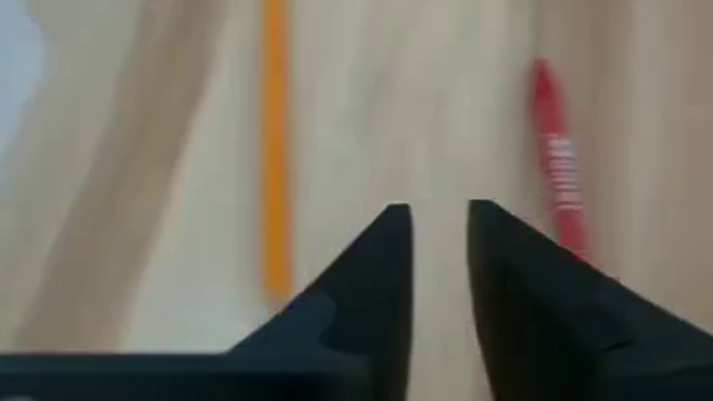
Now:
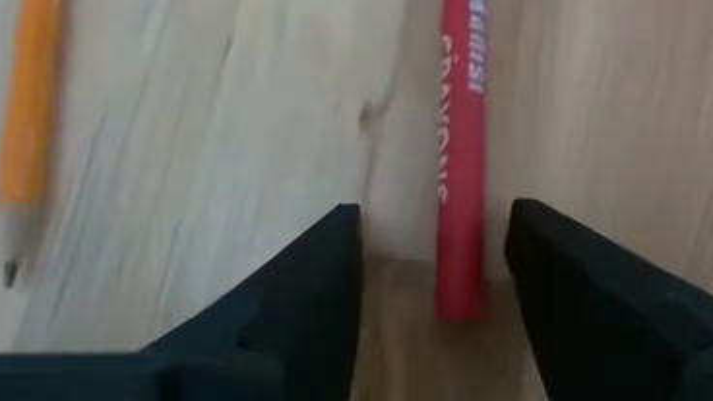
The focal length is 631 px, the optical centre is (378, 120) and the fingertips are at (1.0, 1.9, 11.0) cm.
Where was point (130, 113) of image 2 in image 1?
[345, 230]
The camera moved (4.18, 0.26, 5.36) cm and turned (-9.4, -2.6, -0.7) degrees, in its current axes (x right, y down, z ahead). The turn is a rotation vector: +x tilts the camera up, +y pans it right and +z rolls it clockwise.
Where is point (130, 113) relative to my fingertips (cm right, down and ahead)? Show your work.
In image 1: (345, 230)
Lens distortion: small
With the camera's turn undone = (345, 230) rotated by (9.4, 2.6, 0.7) degrees = (373, 125)
Disparity in x = 373 - 130 = 243 px
Pixels from centre = 373 - 378 = -5 px
Depth = (focal length * move right - pixels from centre * move ahead) / disparity = (631 * 4.18 - (-5) * 5.36) / 243 = (2637.58 - (-26.8)) / 243 = 2664.38 / 243 = 11.0 cm
Right of the camera = (x - centre x) * depth / focal length = (130 - 378) * 11.0 / 631 = -4.3 cm
Down from the camera = (y - centre y) * depth / focal length = (113 - 120) * 11.0 / 631 = -0.1 cm
From the fingertips = (right, down, depth) - fingertips = (-4.3, -0.1, 11.0) - (1.0, 1.9, 11.0) = (-5.3, -2.0, 0.0) cm
Between the fingers? no
